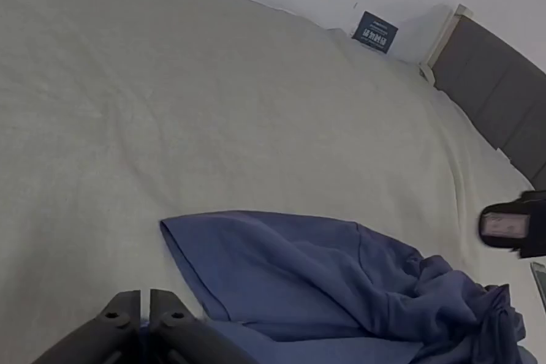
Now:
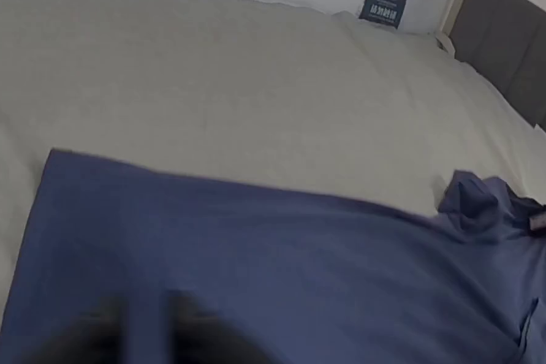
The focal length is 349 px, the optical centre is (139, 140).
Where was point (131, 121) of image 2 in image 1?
[156, 39]
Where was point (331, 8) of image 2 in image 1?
[327, 24]
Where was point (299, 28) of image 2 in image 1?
[293, 27]
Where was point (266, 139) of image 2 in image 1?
[249, 72]
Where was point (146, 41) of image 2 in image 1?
[171, 4]
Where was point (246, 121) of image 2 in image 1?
[236, 60]
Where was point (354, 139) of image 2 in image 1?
[317, 92]
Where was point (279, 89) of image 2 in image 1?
[265, 52]
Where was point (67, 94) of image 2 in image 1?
[112, 16]
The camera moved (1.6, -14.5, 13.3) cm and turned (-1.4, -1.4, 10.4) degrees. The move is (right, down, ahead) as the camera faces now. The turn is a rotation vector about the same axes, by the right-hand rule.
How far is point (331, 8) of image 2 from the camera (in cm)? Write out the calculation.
Same point in image 1: (327, 24)
Lens distortion: too large to triangulate
Depth by eye ≈ 91.8 cm
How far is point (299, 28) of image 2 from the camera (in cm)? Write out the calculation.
Same point in image 1: (293, 27)
Lens distortion: too large to triangulate
Depth by eye ≈ 68.8 cm
